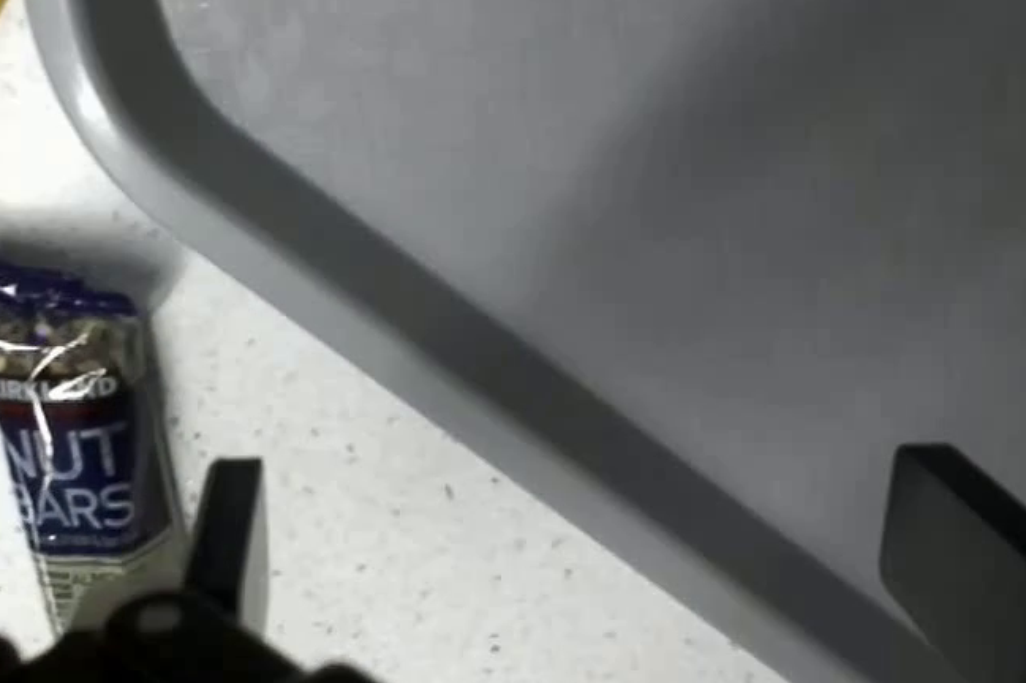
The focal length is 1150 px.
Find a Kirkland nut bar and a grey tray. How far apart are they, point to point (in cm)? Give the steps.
Kirkland nut bar: at (57, 326), depth ≈ 24.6 cm
Grey tray: at (753, 132), depth ≈ 21.2 cm
Offset in the image plane ≈ 14.1 cm
Depth offset = 24.6 − 21.2 = 3.4 cm
Distance = √(offset in the image plane² + depth offset²) = √(14.1² + 3.4²) = 14.5 cm
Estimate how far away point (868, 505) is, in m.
0.238
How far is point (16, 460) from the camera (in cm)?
25.7
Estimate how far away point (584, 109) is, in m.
0.216
